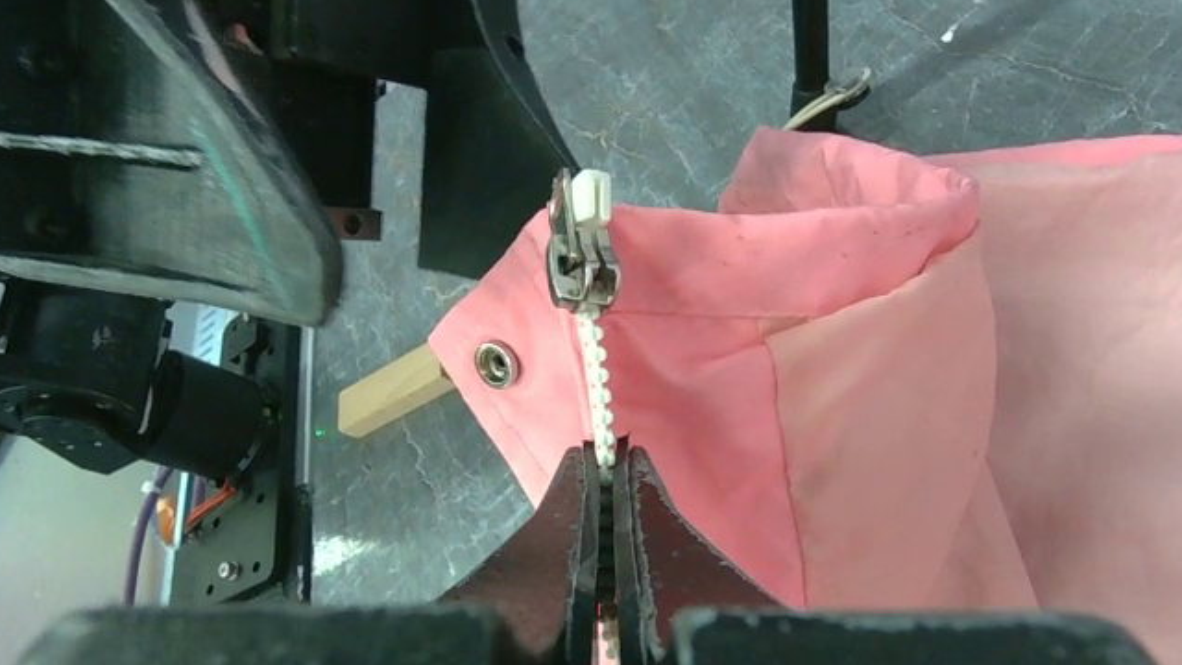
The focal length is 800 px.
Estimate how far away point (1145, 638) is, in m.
0.20
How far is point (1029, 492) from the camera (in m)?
0.23
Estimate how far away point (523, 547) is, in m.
0.09
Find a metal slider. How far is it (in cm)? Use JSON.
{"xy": [580, 259], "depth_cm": 13.1}
